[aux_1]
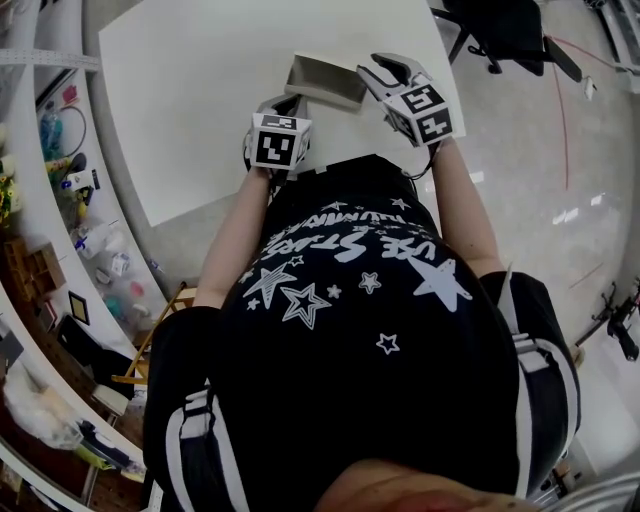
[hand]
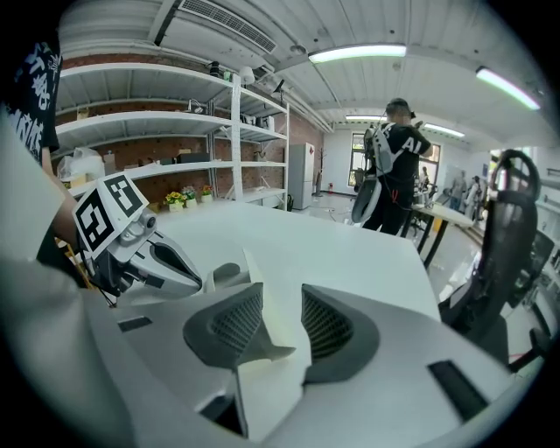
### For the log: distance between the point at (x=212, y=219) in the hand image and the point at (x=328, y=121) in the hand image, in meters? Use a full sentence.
The point at (x=328, y=121) in the hand image lies at a distance from the point at (x=212, y=219) in the hand image of about 5.49 metres.

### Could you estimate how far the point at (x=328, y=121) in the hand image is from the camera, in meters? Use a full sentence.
The camera is separated from the point at (x=328, y=121) in the hand image by 4.05 metres.

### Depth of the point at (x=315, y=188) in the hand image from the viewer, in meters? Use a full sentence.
The point at (x=315, y=188) in the hand image sits 4.64 metres from the camera.

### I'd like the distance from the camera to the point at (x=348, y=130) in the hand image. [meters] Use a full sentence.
The camera is separated from the point at (x=348, y=130) in the hand image by 4.17 metres.

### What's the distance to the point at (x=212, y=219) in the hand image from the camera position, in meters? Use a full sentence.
The camera depth at the point at (x=212, y=219) in the hand image is 0.50 metres.

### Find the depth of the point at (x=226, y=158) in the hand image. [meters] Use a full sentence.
The picture puts the point at (x=226, y=158) in the hand image at a depth of 1.81 metres.

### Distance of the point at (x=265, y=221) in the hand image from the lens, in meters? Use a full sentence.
The depth of the point at (x=265, y=221) in the hand image is 0.48 metres.

